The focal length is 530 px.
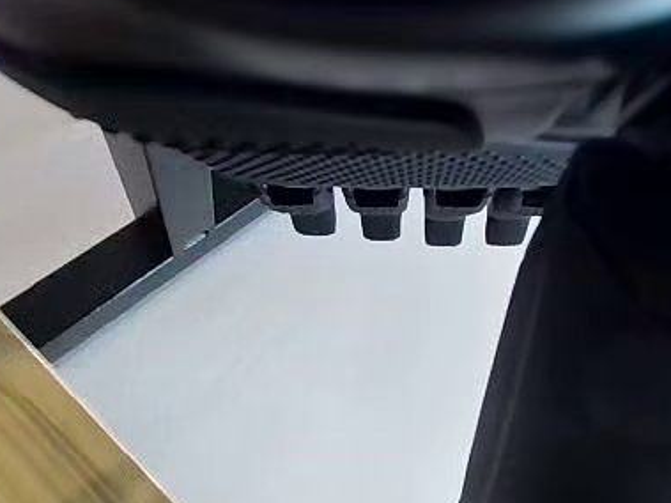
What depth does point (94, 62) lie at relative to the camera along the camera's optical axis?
0.174 feet

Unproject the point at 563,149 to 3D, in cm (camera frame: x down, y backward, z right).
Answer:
(-1.2, -5.7, 2.6)

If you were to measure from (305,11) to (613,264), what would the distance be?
0.037 m

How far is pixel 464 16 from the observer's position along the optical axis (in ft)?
0.146

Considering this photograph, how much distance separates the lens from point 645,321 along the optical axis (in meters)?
0.047

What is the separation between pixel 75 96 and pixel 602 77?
0.052 metres

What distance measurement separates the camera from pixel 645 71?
0.045 m

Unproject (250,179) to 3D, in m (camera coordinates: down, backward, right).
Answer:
(-0.011, -0.084, -0.013)

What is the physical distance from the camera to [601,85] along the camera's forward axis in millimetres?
47

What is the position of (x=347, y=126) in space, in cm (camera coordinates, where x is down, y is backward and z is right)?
(-1.3, -5.7, 0.1)

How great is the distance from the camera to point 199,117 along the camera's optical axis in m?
0.058

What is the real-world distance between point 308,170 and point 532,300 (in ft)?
0.119

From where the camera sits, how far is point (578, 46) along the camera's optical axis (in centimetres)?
4.4

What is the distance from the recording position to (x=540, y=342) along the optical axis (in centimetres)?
5.4

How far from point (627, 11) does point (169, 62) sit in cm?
4.0

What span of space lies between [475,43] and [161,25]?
27 millimetres

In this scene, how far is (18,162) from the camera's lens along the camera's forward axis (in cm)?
26.1
